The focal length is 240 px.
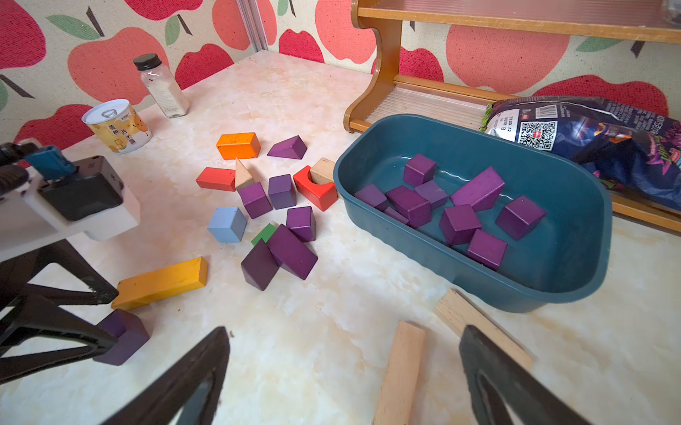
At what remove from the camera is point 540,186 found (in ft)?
0.881

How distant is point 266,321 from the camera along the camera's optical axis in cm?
23.9

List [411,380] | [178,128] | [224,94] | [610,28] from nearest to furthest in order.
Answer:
[411,380] → [610,28] → [178,128] → [224,94]

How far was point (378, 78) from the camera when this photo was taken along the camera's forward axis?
1.400 ft

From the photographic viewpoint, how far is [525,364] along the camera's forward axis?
0.615 ft

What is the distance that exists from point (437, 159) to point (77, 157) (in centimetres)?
64.8

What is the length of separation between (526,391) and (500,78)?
0.493 metres

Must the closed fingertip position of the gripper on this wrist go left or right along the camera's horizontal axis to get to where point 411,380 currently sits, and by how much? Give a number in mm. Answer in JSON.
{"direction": "right", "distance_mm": 54}

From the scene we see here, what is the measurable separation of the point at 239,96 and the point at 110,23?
286 mm

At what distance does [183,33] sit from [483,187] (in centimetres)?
76.3

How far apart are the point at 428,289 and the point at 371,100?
32.5 cm

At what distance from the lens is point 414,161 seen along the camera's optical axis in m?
0.315

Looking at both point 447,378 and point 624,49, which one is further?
point 624,49

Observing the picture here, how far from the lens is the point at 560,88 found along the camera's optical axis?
0.385 metres

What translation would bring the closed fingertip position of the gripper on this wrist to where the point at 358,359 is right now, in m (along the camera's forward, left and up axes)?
(0.116, -0.014, -0.078)

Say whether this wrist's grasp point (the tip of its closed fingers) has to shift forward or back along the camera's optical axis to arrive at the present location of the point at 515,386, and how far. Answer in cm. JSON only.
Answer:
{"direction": "back", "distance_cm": 2.5}

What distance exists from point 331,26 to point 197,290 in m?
0.584

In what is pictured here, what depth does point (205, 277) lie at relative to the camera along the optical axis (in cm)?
27.3

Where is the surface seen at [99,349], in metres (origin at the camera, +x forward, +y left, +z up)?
(0.171, 0.174, -0.097)

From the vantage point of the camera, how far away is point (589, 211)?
22.4cm

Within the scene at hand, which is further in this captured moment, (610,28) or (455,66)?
(455,66)

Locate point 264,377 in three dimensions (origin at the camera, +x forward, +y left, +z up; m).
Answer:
(0.209, 0.068, -0.142)

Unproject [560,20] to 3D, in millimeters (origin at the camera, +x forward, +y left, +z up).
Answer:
(229, -211, 165)

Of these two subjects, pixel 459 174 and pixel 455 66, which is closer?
pixel 459 174

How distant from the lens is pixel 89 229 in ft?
0.492

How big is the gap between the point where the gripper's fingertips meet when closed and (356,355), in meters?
0.140

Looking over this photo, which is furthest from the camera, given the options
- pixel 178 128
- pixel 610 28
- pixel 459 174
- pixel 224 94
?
pixel 224 94
